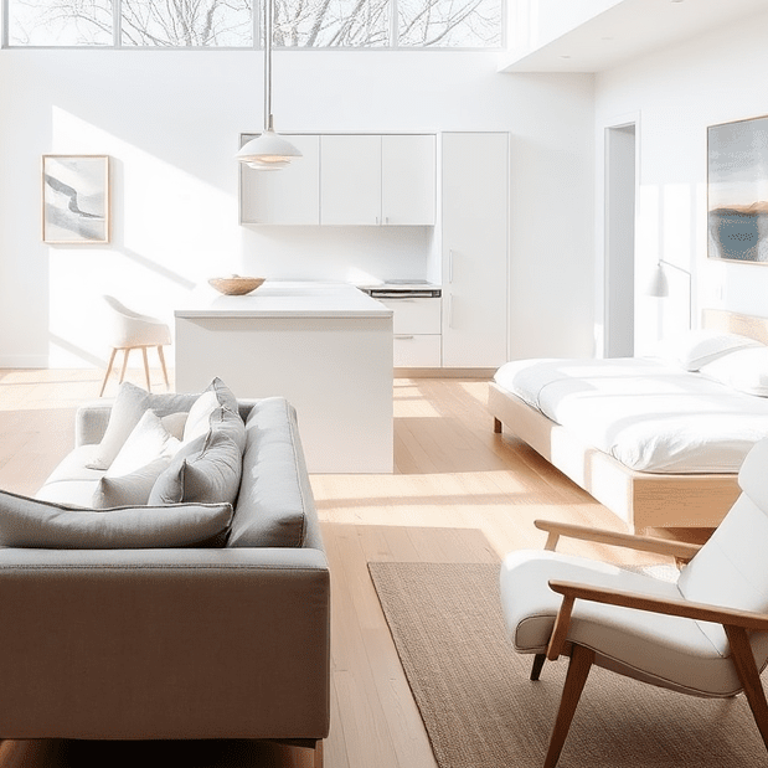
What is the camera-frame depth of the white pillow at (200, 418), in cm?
416.8
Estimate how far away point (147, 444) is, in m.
4.094
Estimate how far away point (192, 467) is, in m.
3.396
